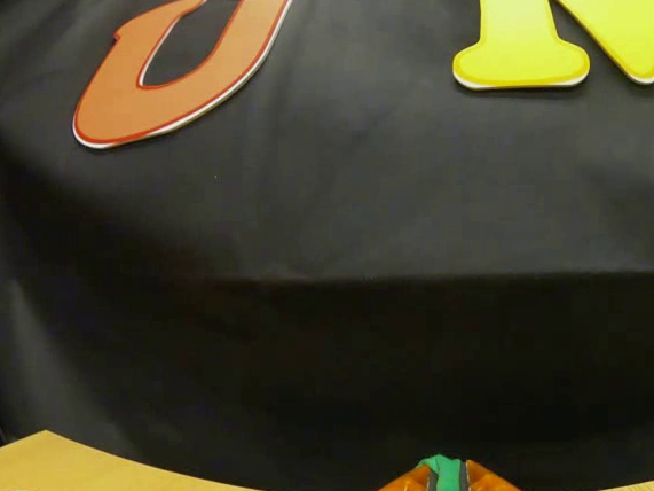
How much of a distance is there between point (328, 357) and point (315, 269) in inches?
2.91

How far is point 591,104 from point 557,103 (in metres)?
0.03

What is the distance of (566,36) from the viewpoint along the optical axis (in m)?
0.23

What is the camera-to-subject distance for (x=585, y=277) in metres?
0.20

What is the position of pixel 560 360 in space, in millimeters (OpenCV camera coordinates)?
(159, 90, 204)

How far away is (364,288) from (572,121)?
8.42 inches

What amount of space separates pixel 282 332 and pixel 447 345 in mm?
124

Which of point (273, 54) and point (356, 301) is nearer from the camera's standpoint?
point (356, 301)

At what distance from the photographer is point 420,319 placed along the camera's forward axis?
0.24m

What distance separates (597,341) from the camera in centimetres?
19.6

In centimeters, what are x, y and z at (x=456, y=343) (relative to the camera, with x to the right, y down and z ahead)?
(8.7, 7.6, 23.1)

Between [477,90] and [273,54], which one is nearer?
[477,90]

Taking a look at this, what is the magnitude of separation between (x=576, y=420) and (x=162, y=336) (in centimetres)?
35.7

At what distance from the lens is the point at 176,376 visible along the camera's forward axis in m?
0.30

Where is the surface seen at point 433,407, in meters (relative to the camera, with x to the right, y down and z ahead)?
(0.072, 0.133, 0.233)

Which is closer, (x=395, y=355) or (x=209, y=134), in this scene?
(x=395, y=355)

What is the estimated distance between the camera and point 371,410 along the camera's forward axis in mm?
248

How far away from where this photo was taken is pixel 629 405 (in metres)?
0.18

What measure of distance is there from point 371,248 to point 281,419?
0.17 m

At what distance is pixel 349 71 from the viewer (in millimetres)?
283

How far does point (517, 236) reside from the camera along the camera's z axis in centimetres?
22.3
